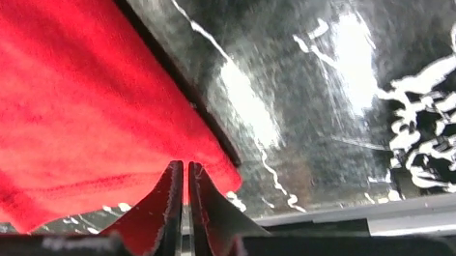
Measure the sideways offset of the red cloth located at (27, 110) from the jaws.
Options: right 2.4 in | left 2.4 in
left 2.4 in
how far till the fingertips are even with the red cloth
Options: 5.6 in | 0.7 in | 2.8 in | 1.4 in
0.7 in
